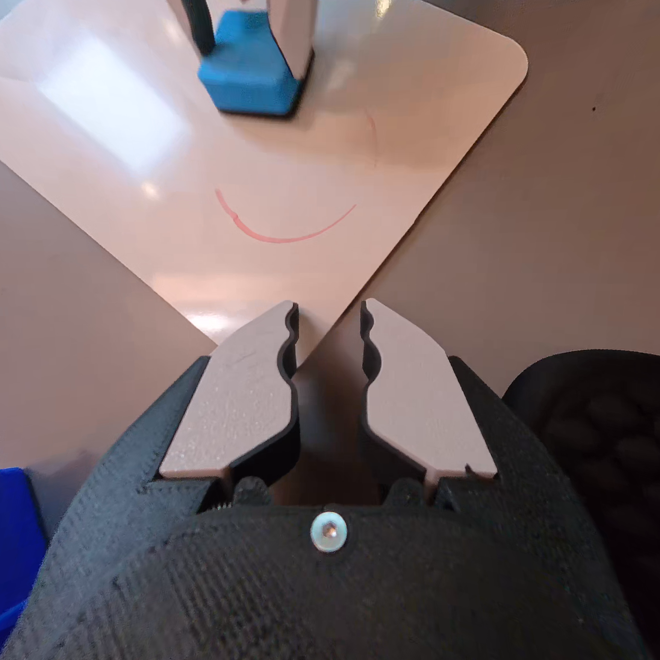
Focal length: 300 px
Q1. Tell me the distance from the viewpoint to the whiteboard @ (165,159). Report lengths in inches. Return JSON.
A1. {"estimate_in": 6.9}

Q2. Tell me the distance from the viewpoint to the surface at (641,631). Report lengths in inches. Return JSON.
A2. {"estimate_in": 3.9}

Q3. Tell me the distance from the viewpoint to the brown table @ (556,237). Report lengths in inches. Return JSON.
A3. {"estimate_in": 5.7}

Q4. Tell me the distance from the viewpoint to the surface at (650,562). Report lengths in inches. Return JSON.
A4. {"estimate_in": 4.0}

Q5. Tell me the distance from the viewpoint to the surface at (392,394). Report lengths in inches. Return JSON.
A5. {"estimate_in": 3.2}

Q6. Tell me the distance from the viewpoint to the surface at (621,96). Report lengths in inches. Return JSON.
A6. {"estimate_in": 6.1}

